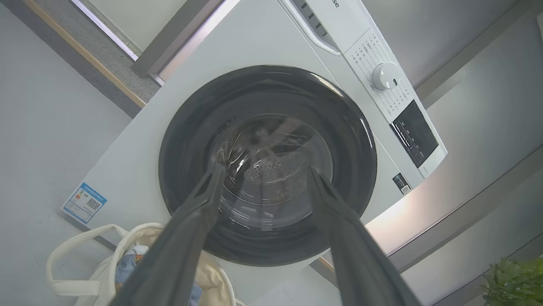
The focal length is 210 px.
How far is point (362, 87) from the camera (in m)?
0.437
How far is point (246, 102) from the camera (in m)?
0.423
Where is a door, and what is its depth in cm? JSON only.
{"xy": [187, 140], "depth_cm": 42.8}
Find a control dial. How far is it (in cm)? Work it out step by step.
Pixel: (385, 76)
Edge pixels: (387, 62), (387, 89)
Span in the image = 89 − 62 = 27 px
Physical span ≈ 5.3 cm
Depth = focal length × physical span / span in the image = 210 × 5.3 / 27 = 41.2 cm
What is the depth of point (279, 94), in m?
0.419
